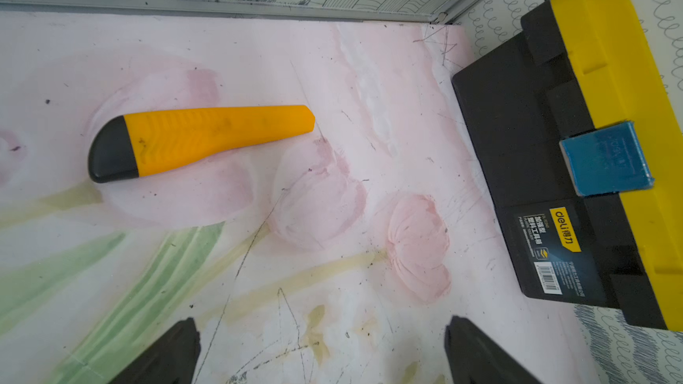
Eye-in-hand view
> Left of the end effector or right of it, where's the toolbox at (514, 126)? Tell me briefly.
Confirmed: right.
> Fingertips to the white barcode sticker: how far, in inches? Round it. Tell me briefly.
It measures 16 inches.
> Looking at this frame, how far are the fingertips from the blue latch, in inches? Round it. Tell me briefly.
14 inches.
> The yellow tag sits on which side of the fingers, left or right? Tell me briefly.
Right, I think.
> Would the toolbox remain out ahead of the end effector after it moves 7 inches forward? True or false?
true
